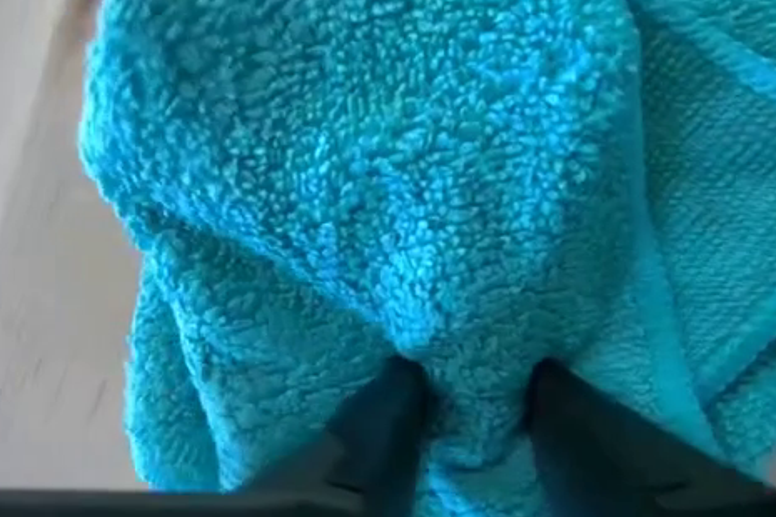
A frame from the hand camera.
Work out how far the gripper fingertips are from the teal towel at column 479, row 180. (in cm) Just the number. 4.3
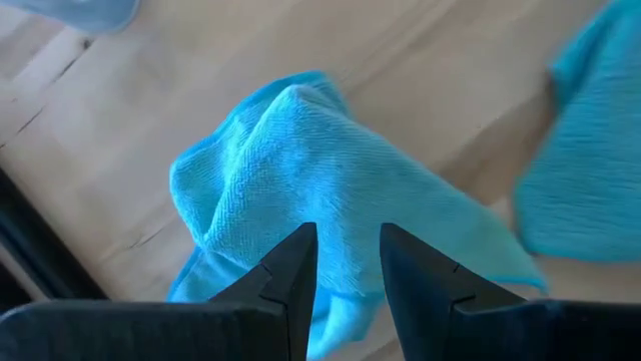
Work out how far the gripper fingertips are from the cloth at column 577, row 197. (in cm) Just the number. 15.9
